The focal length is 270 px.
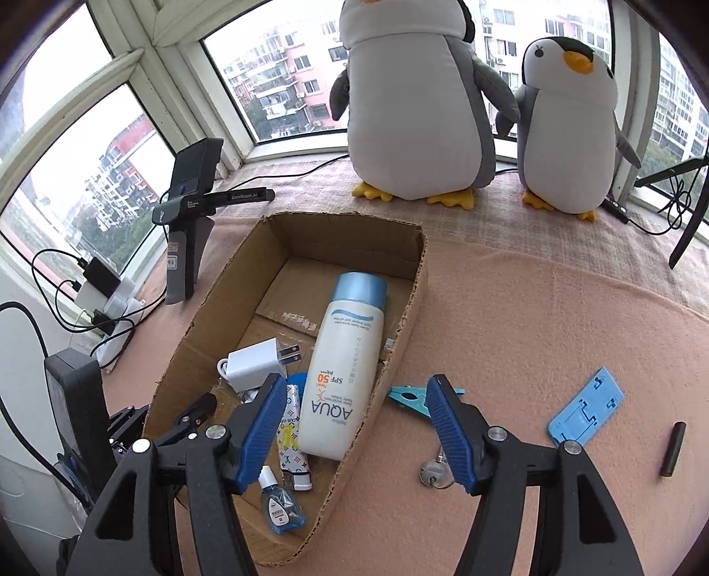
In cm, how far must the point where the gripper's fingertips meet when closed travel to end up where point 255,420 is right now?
5.9

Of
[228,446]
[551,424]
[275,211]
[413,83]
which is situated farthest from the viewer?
[275,211]

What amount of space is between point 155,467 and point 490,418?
7.96 inches

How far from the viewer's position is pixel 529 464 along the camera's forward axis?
60 millimetres

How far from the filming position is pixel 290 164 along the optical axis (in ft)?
1.42

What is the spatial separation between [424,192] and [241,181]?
359 millimetres

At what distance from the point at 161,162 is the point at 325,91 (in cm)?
35.5

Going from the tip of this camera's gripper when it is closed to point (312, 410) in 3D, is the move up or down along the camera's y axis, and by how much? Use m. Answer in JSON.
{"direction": "down", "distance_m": 0.031}

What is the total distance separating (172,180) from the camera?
0.965 ft

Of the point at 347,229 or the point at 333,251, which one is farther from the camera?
the point at 333,251

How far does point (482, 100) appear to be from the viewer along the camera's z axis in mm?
199

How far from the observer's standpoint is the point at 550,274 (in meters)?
0.21

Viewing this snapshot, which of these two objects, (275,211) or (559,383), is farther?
(275,211)

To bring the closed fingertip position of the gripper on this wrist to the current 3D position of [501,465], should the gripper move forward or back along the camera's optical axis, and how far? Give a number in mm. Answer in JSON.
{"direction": "back", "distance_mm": 71}

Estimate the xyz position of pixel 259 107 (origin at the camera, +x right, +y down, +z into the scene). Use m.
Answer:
(-0.186, -0.388, 0.400)

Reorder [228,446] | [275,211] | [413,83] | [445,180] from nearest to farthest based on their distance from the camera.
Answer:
[228,446] → [413,83] → [445,180] → [275,211]

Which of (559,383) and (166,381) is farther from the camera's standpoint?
(166,381)

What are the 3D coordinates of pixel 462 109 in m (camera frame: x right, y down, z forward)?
(0.104, -0.192, 0.199)

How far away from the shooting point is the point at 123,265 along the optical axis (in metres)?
0.38

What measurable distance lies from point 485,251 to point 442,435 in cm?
20.7

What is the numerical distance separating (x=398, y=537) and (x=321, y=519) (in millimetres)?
72

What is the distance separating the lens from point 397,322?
22.5cm

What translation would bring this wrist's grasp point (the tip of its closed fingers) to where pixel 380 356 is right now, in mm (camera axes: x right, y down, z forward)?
(18, 2, 84)

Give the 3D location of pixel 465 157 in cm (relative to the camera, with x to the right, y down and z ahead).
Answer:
(11.4, -15.7, 23.8)

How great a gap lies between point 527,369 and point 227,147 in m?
0.61

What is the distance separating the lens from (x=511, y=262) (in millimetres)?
232

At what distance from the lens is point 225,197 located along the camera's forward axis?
293 mm
